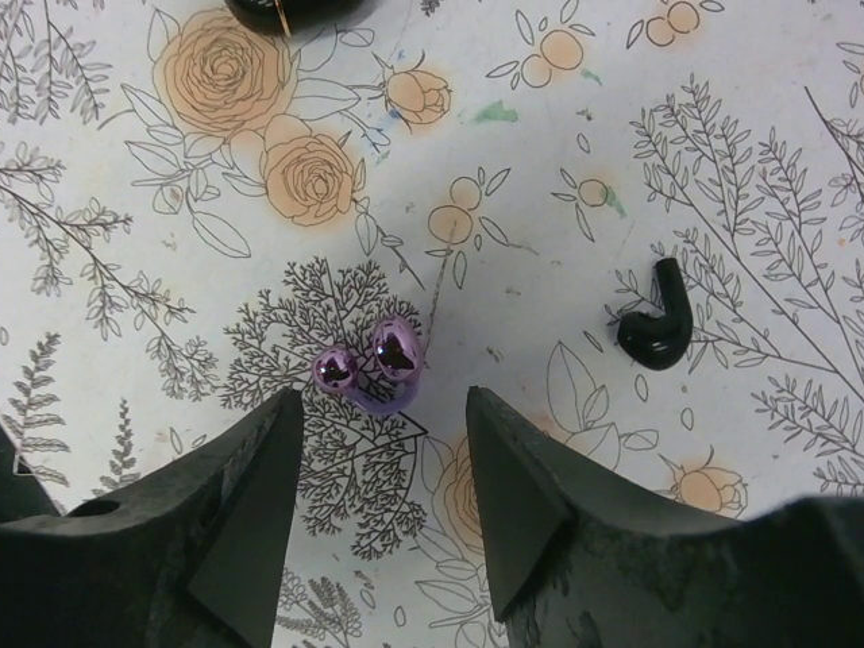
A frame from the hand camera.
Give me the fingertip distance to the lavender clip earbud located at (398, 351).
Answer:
1.4 cm
